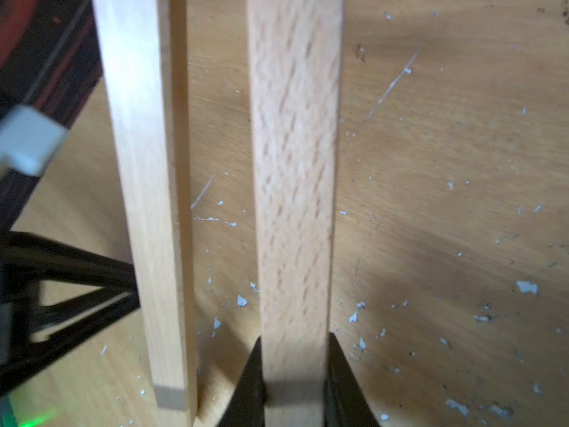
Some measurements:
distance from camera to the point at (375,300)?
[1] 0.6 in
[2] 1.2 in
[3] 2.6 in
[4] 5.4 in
4
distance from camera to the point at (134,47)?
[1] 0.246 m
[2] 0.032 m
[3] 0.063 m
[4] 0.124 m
3
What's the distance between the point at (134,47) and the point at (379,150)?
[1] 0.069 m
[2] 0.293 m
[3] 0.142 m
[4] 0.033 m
3
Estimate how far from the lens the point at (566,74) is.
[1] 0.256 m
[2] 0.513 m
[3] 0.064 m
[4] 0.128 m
4
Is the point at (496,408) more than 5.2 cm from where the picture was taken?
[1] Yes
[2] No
1
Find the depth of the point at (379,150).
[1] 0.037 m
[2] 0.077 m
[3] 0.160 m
3
